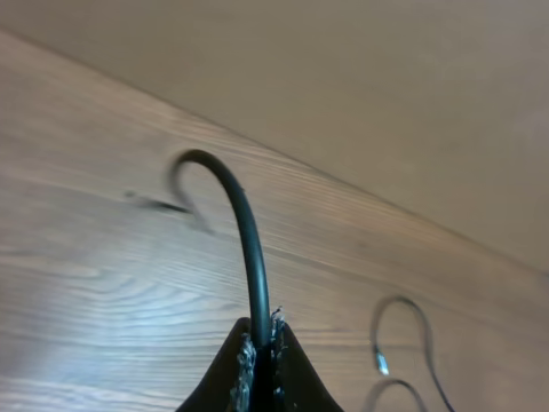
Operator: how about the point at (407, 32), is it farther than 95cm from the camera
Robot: no
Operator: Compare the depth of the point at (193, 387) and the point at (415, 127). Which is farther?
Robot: the point at (415, 127)
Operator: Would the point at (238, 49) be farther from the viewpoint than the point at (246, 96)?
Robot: no
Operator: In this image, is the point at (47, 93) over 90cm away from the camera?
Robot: no
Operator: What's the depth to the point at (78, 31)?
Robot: about 44.4cm
